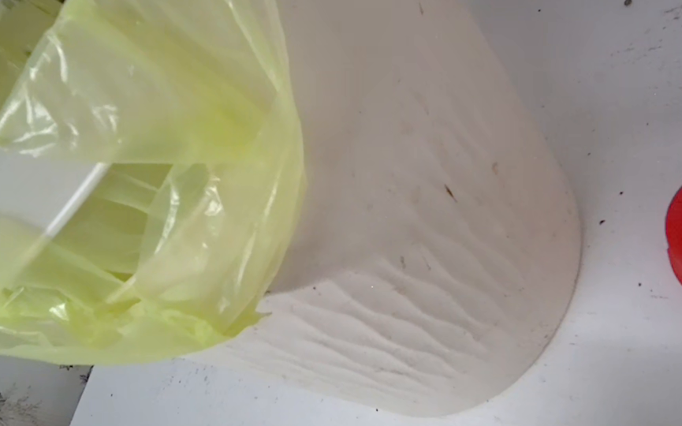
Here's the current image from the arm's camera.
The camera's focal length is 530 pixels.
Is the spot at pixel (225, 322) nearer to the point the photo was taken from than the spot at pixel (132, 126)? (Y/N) N
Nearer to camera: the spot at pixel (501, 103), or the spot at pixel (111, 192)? The spot at pixel (111, 192)
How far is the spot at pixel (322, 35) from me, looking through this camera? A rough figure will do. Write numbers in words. Seventeen centimetres
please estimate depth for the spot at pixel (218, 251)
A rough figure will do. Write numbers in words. Fifteen centimetres
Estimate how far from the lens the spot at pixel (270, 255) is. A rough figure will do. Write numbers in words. Sixteen centimetres
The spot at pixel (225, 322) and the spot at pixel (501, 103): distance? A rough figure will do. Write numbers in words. Seventeen centimetres
